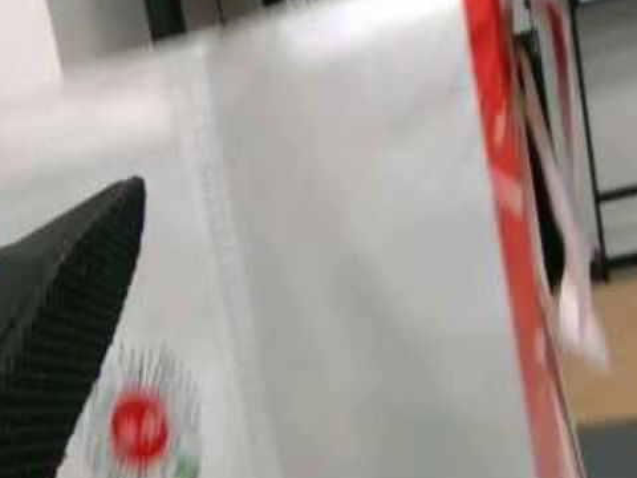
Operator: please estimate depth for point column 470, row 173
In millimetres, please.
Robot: around 167 mm
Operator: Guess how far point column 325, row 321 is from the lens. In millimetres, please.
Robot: around 195 mm
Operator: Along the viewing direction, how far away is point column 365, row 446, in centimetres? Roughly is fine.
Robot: around 20 cm
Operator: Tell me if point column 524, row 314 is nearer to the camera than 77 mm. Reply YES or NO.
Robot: NO
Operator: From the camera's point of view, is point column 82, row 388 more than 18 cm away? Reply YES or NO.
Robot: NO
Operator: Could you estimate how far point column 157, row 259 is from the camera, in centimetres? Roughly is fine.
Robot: around 22 cm
